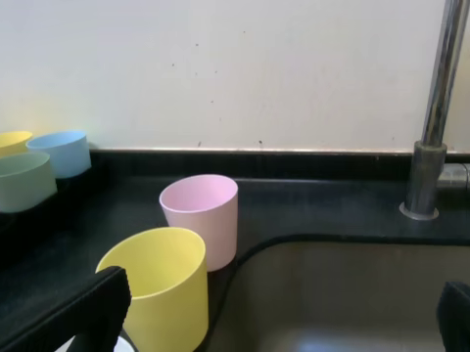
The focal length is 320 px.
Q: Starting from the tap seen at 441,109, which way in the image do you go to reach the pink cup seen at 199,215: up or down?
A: down
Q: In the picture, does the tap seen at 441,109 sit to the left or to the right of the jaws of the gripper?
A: right
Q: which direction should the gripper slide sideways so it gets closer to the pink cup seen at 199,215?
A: left
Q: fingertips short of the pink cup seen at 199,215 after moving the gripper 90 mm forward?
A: Yep.
